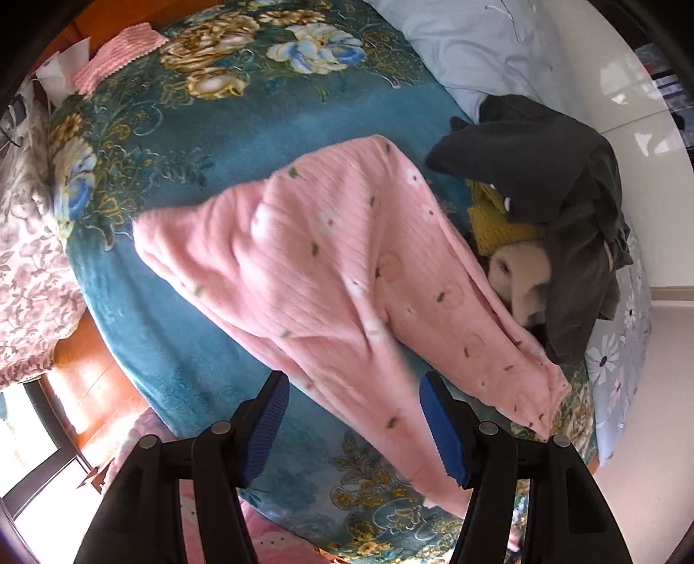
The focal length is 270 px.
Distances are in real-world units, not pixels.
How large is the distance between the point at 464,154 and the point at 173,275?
43.8 centimetres

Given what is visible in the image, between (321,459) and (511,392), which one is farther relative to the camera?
(511,392)

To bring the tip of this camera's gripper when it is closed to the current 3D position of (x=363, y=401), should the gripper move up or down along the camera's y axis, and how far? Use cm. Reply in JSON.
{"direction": "down", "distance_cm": 9.1}

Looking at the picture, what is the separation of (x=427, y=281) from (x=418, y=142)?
24.6 cm

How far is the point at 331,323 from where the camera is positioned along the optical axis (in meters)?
0.30

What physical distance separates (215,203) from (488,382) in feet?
1.56

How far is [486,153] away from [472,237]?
14.1 cm

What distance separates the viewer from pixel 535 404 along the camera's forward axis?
42.0 centimetres

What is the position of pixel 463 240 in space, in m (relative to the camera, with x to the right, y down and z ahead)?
(0.173, -0.095, 0.376)

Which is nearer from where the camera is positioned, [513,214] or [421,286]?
[513,214]

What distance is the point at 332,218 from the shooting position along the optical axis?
30.6cm

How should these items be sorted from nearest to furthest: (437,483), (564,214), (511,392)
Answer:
(564,214), (437,483), (511,392)

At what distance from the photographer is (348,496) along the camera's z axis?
0.34 meters

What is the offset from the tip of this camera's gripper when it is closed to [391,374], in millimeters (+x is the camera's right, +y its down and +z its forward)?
(52, 56, 191)

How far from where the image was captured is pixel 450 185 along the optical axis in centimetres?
40.3

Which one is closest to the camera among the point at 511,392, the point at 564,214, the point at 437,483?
the point at 564,214

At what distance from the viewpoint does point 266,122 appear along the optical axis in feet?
1.05

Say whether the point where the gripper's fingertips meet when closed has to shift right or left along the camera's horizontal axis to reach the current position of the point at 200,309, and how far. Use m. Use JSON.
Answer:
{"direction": "left", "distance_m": 0.178}

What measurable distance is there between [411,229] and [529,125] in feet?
1.08

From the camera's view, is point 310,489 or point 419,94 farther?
point 419,94

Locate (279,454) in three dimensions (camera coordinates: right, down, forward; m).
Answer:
(-0.097, 0.208, 0.312)

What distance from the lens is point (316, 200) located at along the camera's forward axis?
0.30m

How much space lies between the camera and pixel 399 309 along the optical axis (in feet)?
1.16

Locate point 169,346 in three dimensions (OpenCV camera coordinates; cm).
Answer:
(-23.1, 5.7, 27.8)

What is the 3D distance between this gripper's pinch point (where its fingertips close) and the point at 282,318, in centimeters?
17.7

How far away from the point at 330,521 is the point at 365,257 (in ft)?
1.35

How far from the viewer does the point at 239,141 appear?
310 mm
